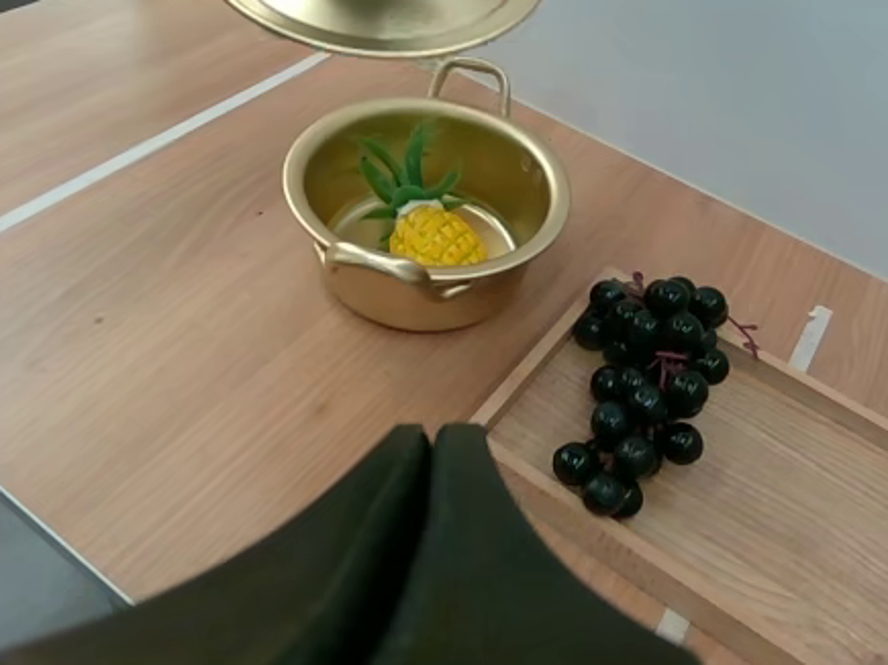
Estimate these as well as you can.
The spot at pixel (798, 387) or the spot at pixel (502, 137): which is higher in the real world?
the spot at pixel (502, 137)
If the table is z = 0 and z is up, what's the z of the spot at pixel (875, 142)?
roughly 0.098 metres
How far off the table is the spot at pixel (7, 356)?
roughly 0.000 metres
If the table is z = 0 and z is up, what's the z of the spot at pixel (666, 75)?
roughly 0.079 metres
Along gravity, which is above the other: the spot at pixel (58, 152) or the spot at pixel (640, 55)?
the spot at pixel (640, 55)
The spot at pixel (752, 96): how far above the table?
roughly 0.092 metres
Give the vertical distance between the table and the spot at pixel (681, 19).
roughly 0.124 metres
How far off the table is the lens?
roughly 0.365 metres
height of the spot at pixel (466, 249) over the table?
roughly 0.055 metres
